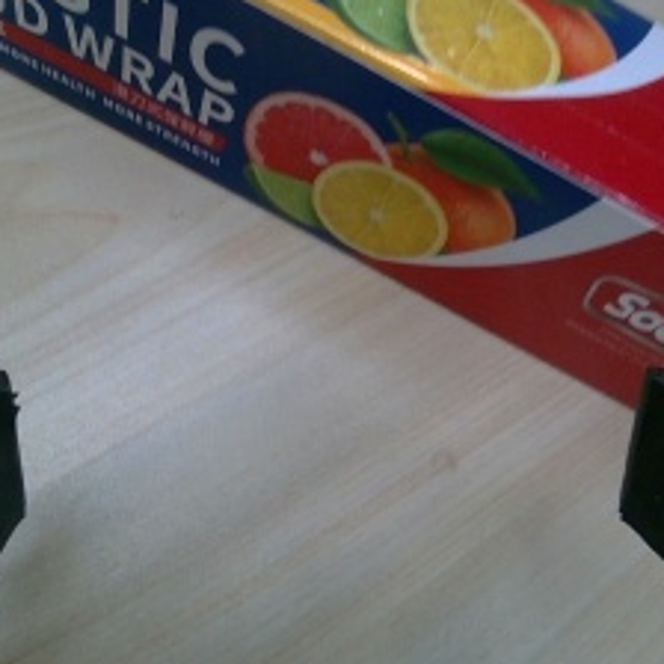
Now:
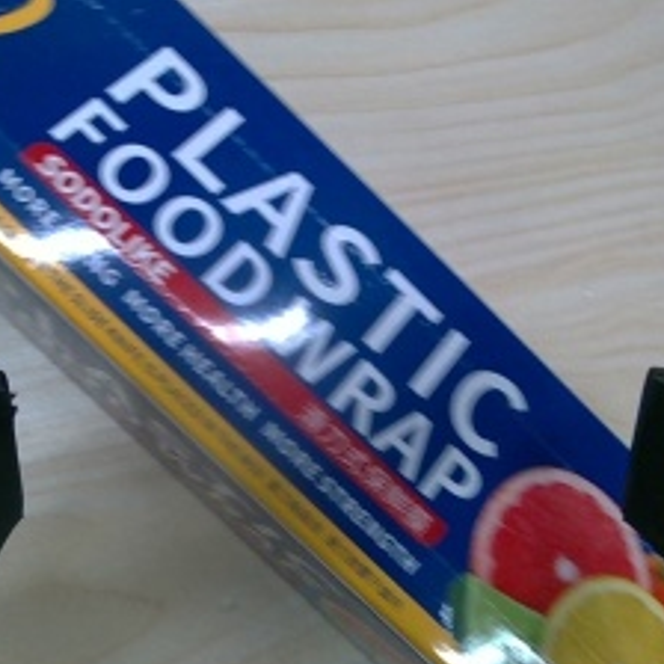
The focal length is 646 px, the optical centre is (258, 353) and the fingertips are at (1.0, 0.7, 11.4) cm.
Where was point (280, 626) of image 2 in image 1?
[227, 224]
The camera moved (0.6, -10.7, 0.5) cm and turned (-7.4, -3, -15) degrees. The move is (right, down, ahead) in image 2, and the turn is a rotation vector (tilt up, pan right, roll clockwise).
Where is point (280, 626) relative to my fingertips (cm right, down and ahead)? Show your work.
Match in image 1: (227, 224)
Lens distortion: small
Without the rotation = (227, 224) rotated by (7.4, 3, 15) degrees = (307, 136)
Parallax in y = 136 − 626 = -490 px
Pixels from centre = 136 − 353 = -217 px
Depth = (focal length × move down − pixels from centre × move ahead) / parallax = (646 × (-10.7) − (-217) × 0.5) / (-490) = (-6912.2 − (-108.5)) / (-490) = -6803.7 / (-490) = 13.9 cm
Right of the camera = (x − centre x) × depth / focal length = (280 − 258) × 13.9 / 646 = 0.5 cm
Down from the camera = (y − centre y) × depth / focal length = (626 − 353) × 13.9 / 646 = 5.9 cm
Offset = (right, down, depth) − fingertips = (0.5, 5.9, 13.9) − (1.0, 0.7, 11.4) = (-0.5, 5.2, 2.5) cm
Would the fingertips close on that exact spot? no
